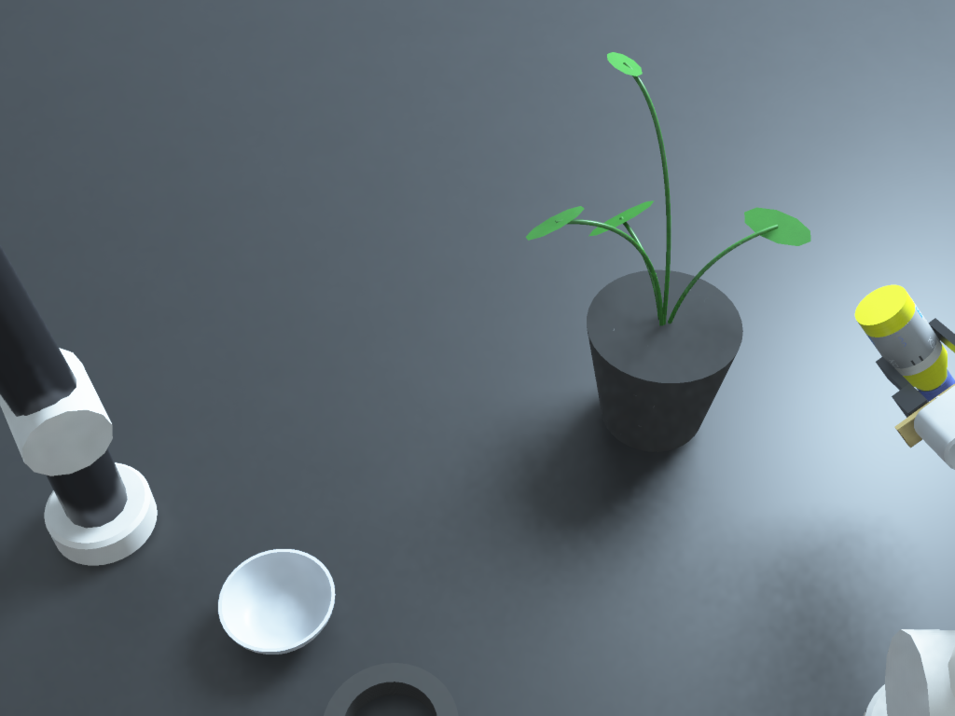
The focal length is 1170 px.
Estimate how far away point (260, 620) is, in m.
1.01
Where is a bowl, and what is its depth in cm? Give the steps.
Pixel: (276, 601)
Endpoints: (218, 601), (333, 601)
Apparent size = 333 - 218 = 115 px
Real size ~ 9.7 cm
Depth = focal length * real size / apparent size = 1170 * 9.7 / 115 = 98.7 cm
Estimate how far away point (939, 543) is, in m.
1.05
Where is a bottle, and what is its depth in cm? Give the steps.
Pixel: (905, 339)
Endpoints: (884, 358), (929, 326)
Apparent size = sqrt((929 - 884)**2 + (358 - 326)**2) = 55 px
Real size ~ 4.4 cm
Depth = focal length * real size / apparent size = 1170 * 4.4 / 55 = 93.6 cm
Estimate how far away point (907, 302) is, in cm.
95.5
